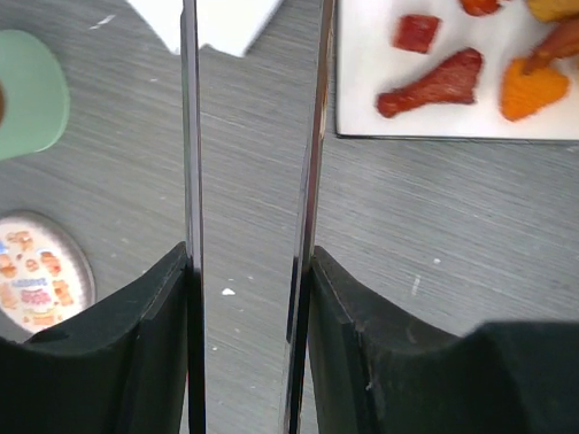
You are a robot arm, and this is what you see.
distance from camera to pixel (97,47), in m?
0.34 metres.
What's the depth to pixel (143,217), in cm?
39 centimetres.
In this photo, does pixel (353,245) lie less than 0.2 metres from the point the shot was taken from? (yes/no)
No.
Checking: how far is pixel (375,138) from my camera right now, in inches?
11 inches.
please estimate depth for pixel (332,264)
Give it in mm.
122 millimetres.
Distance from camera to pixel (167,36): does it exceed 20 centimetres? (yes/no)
Yes.
